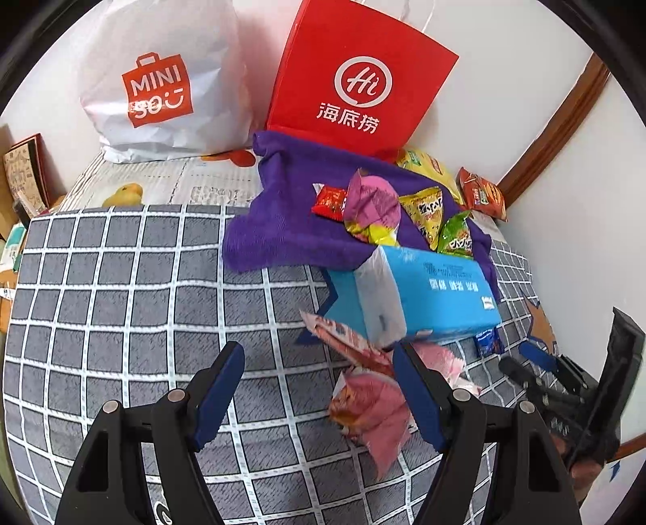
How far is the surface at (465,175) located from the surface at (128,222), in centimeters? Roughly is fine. 69 centimeters
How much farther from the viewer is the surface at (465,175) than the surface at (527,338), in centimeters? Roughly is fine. 20 centimeters
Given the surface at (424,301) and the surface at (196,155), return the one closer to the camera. the surface at (424,301)
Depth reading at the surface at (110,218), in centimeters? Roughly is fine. 18 centimeters
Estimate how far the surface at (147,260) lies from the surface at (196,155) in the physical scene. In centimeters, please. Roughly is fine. 19 centimeters
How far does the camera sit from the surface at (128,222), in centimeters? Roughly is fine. 19 centimeters
